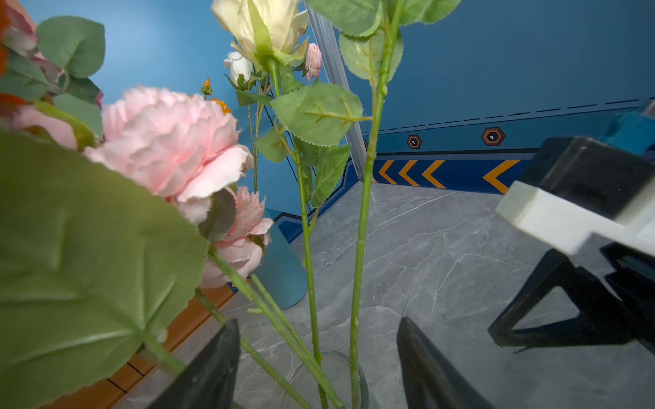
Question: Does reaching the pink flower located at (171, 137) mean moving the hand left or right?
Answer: Left, judging by the image.

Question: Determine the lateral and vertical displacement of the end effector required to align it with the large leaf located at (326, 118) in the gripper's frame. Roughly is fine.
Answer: The in-plane displacement from the gripper axis to the large leaf located at (326, 118) amounts to 1 cm right and 7 cm up.

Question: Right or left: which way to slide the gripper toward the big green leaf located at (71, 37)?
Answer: It's left for the big green leaf located at (71, 37).

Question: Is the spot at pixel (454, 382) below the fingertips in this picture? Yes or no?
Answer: Yes.

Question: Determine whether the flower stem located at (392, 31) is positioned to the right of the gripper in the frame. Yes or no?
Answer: yes

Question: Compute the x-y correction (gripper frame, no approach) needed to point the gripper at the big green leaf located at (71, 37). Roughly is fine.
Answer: In the gripper's frame, pointing the fingers straight at the big green leaf located at (71, 37) calls for a shift of 19 cm left and 11 cm up.

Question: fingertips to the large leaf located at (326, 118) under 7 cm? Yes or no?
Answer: no

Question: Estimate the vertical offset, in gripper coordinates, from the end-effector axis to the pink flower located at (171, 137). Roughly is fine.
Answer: The up/down move of the end effector in its own frame that lines it up with the pink flower located at (171, 137) is 7 cm up.

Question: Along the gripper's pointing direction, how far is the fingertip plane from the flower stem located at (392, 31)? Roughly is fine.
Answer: 9 cm forward.

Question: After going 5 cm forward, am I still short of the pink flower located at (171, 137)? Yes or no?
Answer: no

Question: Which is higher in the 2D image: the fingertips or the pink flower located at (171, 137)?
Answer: In the 2D image, the pink flower located at (171, 137) appears higher than the fingertips.

